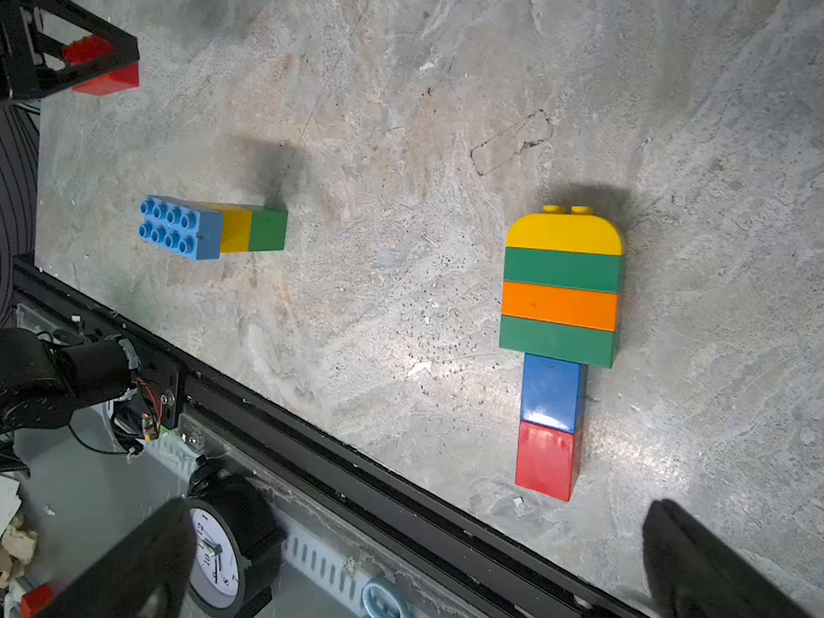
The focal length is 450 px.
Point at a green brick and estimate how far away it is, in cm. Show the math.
Position in the image: (572, 344)
Endpoints: (500, 332), (615, 350)
Apparent span = √((615 - 500)² + (350 - 332)²) = 116 px
Actual span ≈ 6.3 cm
Depth = focal length × actual span / apparent span = 450 × 6.3 / 116 = 24.4 cm
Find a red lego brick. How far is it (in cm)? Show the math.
Position in the image: (545, 447)
Endpoints: (541, 493), (552, 429)
Apparent span = √((552 - 541)² + (493 - 429)²) = 65 px
Actual span ≈ 3.7 cm
Depth = focal length × actual span / apparent span = 450 × 3.7 / 65 = 25.6 cm
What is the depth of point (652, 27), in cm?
25.3
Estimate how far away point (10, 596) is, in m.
0.688
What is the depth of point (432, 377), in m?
0.334
